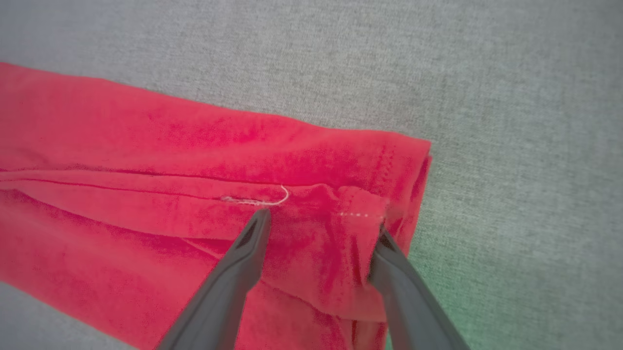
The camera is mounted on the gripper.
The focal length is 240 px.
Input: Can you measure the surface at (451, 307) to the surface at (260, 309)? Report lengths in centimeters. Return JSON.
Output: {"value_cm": 8.2}
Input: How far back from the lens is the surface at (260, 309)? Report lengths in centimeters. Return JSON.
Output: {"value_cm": 10.9}
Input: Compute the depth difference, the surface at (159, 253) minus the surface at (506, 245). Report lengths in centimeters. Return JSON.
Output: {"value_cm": 2.1}
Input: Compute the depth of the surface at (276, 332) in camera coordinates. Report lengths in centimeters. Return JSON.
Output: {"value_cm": 10.7}
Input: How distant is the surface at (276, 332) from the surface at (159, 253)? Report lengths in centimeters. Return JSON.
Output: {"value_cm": 7.0}
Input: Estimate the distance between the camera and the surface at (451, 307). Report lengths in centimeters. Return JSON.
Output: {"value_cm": 9.9}
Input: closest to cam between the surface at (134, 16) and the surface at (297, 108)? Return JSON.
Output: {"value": "surface at (297, 108)"}
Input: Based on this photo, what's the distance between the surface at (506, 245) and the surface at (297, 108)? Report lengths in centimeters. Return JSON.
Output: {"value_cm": 11.4}
